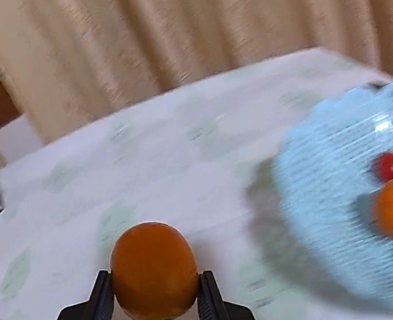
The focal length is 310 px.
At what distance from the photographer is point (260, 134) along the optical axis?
34.1 cm

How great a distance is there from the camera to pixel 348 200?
214 millimetres

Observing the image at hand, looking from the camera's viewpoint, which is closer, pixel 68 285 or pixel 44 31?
pixel 68 285

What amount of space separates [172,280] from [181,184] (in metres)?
0.214

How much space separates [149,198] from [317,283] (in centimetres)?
18.8

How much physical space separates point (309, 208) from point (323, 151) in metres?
0.066

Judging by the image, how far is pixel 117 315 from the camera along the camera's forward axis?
0.201 meters

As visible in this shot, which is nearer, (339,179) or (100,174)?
(339,179)

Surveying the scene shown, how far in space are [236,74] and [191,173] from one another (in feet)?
0.801

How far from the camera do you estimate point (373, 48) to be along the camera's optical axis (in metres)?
0.711

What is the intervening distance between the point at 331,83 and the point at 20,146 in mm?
770

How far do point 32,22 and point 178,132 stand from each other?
0.474 metres

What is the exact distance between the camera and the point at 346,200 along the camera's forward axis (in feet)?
0.701

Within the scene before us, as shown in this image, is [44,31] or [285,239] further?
[44,31]

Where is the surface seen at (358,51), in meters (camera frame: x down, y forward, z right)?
(-0.303, 0.737, 0.443)

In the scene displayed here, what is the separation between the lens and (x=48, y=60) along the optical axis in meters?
0.644

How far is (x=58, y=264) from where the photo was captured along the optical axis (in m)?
0.268

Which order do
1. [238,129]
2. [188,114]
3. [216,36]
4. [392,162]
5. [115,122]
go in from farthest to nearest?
[216,36] > [115,122] > [188,114] > [238,129] > [392,162]

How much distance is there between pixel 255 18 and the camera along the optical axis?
736 millimetres

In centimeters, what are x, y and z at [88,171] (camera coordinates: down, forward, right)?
(1.4, 40.5, -14.5)

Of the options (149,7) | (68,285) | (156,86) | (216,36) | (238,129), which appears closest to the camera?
(68,285)

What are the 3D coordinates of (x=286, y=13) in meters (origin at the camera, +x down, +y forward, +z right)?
(-0.376, 0.720, 0.238)

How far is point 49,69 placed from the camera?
65.6cm
